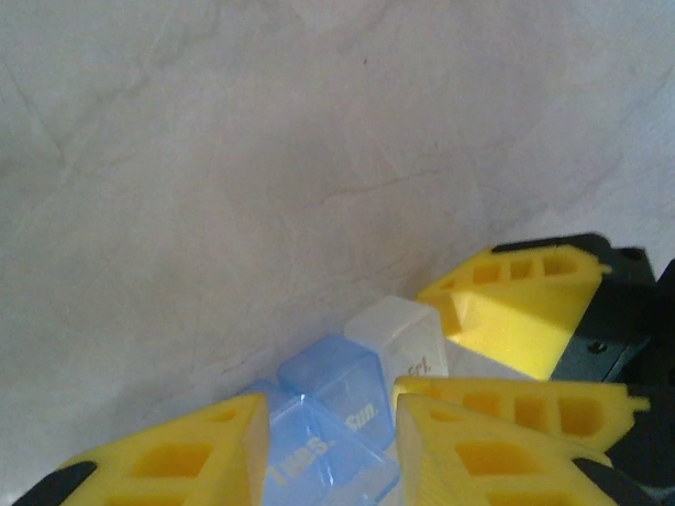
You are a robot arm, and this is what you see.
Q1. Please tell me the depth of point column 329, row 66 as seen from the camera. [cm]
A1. 13.3 centimetres

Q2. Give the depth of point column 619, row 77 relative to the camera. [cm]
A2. 26.6 centimetres

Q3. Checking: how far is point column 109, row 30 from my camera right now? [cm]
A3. 9.5 centimetres

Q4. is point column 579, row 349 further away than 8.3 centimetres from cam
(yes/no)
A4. Yes

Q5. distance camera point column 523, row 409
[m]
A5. 0.113 metres

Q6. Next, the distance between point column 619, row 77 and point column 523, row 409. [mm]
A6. 247 millimetres

